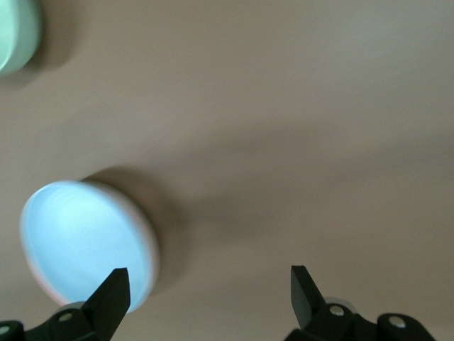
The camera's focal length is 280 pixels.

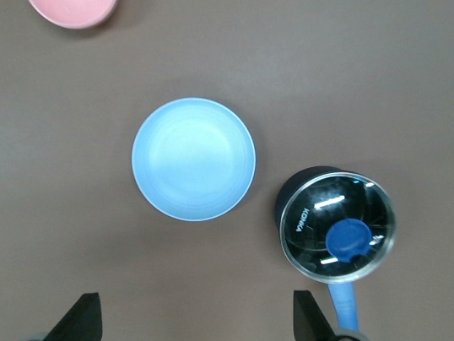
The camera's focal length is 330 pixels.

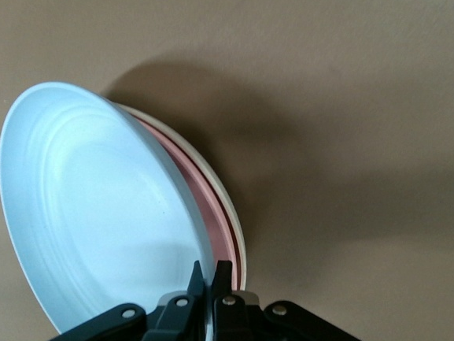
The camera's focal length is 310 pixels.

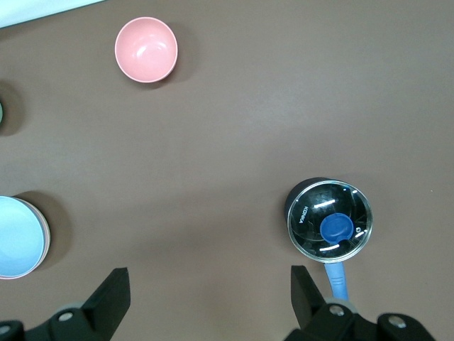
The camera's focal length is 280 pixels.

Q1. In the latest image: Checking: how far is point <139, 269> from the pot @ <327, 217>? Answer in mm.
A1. 469 millimeters

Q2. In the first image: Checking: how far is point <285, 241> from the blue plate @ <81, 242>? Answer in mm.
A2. 276 millimeters

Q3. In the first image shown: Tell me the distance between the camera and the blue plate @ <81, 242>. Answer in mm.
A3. 378 millimeters

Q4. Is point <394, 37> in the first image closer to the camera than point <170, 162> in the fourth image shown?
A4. Yes

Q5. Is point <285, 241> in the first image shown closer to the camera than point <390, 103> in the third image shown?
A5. No

